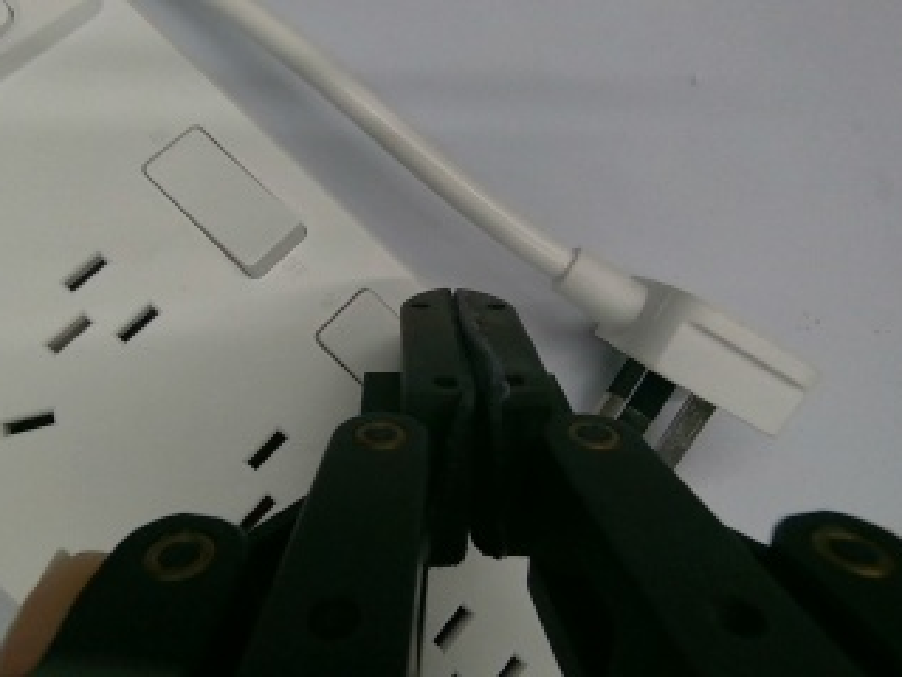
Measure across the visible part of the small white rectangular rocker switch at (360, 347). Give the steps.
Actual span ≈ 1.4 cm
Opposite edges: (341, 367), (395, 313)
Apparent span = √((395 − 341)² + (367 − 313)²) = 76 px
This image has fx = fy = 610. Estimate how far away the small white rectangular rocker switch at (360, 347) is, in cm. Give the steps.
Depth = focal length × actual span / apparent span = 610 × 1.4 / 76 = 11.2 cm
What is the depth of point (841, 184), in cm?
17.0
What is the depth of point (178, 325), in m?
0.107
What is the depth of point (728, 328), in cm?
11.4
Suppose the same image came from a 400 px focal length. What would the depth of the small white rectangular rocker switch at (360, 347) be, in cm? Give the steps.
Depth = focal length × actual span / apparent span = 400 × 1.4 / 76 = 7.4 cm
